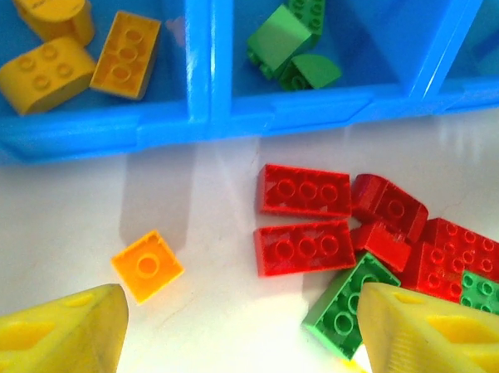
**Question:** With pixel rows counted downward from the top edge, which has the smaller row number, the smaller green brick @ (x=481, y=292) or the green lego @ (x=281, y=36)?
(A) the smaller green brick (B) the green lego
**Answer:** B

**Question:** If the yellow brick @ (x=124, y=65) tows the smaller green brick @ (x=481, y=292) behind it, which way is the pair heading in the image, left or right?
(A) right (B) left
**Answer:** B

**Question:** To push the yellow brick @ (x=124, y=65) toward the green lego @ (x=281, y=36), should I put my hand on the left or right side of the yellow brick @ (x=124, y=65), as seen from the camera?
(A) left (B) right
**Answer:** A

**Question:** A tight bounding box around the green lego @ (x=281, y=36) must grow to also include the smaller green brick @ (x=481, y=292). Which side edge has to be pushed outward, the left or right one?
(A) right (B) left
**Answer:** A

